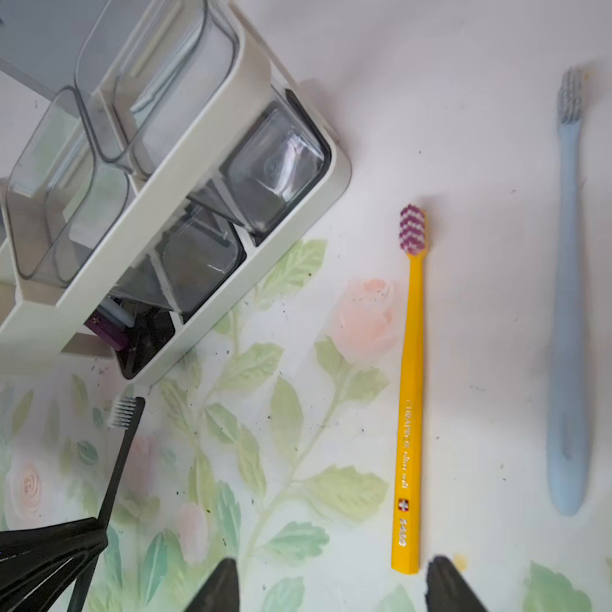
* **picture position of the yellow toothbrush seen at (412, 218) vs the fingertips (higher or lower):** higher
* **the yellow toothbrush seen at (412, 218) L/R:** right
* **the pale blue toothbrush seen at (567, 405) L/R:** right
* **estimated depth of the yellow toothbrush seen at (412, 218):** 199 mm
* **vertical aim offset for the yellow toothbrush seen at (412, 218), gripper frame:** 58 mm up
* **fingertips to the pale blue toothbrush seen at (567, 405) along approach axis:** 83 mm
